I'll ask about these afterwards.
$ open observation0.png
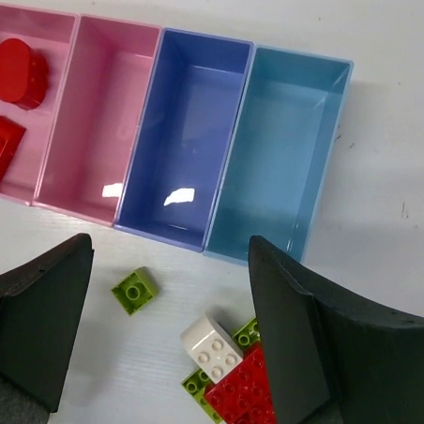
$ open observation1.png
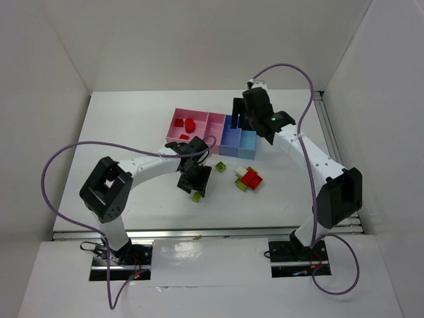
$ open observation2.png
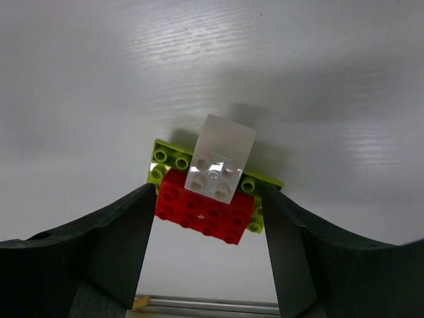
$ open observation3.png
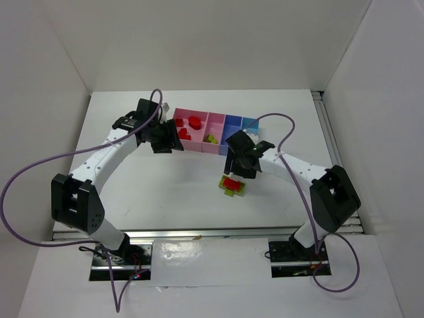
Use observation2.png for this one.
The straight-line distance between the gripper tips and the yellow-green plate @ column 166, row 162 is 5.0 centimetres.
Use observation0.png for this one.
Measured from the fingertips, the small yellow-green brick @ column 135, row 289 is 22.0 centimetres away.
